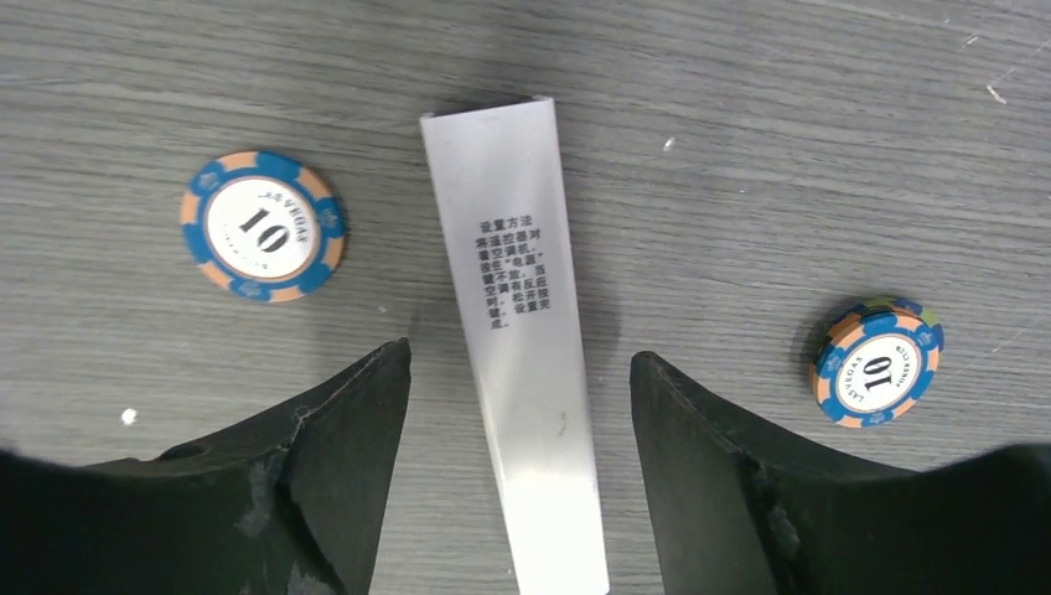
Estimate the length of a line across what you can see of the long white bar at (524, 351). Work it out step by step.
Actual span ≈ 2.8 cm
Endpoints: (470, 358), (581, 345)
Span in the image = √((581 - 470)² + (358 - 345)²) = 112 px
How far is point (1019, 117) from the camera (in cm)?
15.5
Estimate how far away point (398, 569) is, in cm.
18.9
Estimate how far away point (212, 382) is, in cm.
15.5
